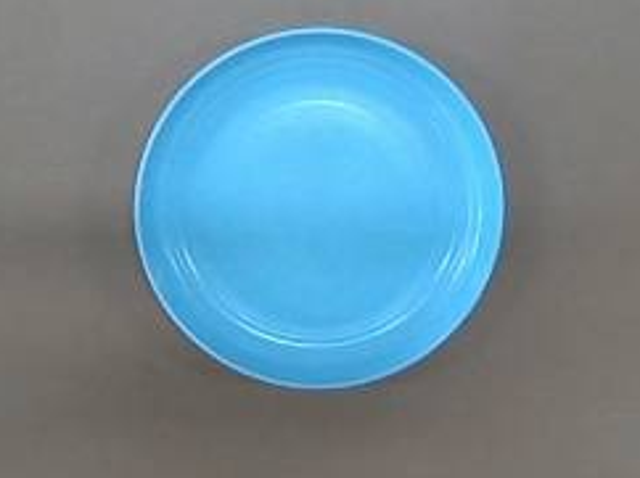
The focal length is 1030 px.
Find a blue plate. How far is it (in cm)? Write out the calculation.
Location: (318, 194)
Endpoints: (136, 208), (503, 208)
Apparent size = 503 − 136 = 367 px
Actual size ≈ 19.6 cm
Distance = focal length × actual size ÷ apparent size = 1030 × 19.6 ÷ 367 = 55.0 cm
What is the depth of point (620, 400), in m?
0.597
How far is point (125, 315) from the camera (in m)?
0.580
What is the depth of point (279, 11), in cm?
55.0
